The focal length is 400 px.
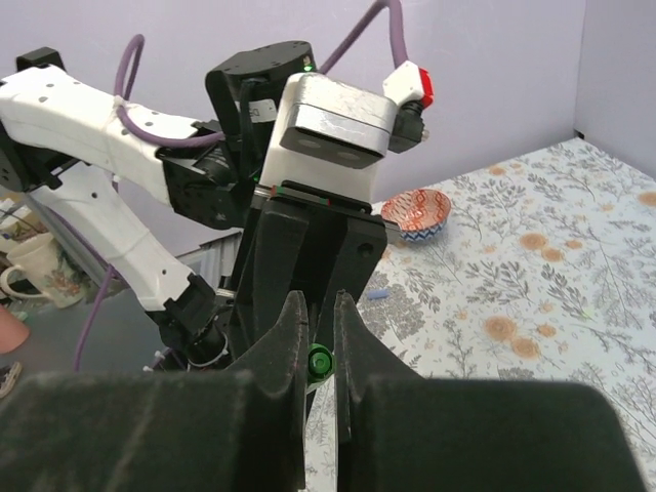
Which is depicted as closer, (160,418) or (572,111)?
(160,418)

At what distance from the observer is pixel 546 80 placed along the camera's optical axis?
30.61 inches

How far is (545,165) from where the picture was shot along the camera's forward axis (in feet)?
2.537

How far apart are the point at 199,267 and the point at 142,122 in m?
0.527

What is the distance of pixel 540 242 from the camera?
62.2 centimetres

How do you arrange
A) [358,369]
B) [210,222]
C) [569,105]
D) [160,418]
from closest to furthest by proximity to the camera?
[160,418]
[358,369]
[210,222]
[569,105]

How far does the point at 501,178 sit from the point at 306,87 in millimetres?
714

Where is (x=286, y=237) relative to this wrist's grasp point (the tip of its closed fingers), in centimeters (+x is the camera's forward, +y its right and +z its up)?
(4.0, -1.8, 2.5)

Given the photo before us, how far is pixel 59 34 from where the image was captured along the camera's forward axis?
600 mm

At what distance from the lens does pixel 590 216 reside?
635mm

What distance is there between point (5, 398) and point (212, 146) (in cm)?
66.7

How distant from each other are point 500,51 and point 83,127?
2.306ft

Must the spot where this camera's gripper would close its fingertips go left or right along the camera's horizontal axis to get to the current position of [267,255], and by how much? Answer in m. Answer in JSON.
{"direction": "left", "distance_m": 0.028}

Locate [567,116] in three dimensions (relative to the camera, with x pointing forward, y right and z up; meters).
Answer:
(0.830, 0.498, 0.279)

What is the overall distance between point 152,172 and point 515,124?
2.449ft

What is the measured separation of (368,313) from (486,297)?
17.0 cm

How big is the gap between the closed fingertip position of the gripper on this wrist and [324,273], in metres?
0.066

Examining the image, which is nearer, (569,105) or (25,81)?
(25,81)

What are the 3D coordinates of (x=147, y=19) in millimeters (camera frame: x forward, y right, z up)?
(608, -277, 352)

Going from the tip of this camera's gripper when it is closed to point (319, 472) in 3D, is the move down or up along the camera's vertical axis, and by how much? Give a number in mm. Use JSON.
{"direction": "down", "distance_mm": 229}

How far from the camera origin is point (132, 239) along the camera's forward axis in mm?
487

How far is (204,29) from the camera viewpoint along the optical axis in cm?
62.9

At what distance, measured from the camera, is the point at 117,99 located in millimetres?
343

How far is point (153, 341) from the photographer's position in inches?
27.19

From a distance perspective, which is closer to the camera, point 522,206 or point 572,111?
point 522,206

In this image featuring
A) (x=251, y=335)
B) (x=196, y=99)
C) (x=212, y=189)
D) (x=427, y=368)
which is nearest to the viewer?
(x=251, y=335)

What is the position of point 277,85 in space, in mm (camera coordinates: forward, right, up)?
(229, -29, 94)
